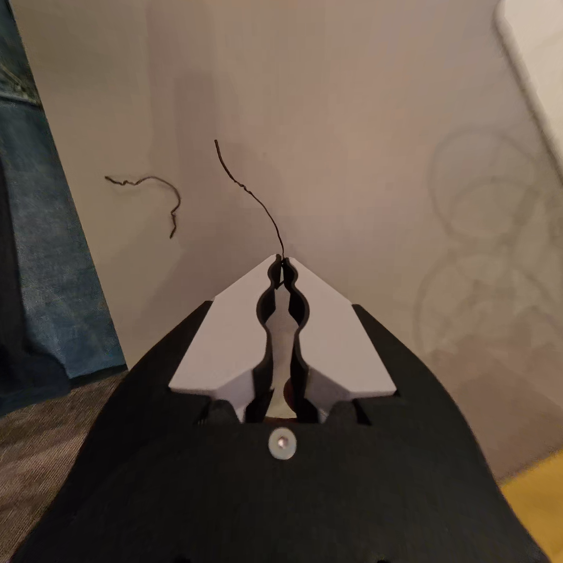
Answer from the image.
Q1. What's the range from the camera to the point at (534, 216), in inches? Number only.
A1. 8.5

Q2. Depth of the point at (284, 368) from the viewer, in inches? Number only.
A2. 7.3

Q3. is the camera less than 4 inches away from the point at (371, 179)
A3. no

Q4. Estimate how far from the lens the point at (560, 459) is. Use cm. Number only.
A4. 19.4

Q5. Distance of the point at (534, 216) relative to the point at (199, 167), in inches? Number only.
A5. 11.8

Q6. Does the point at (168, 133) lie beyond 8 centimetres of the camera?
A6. yes

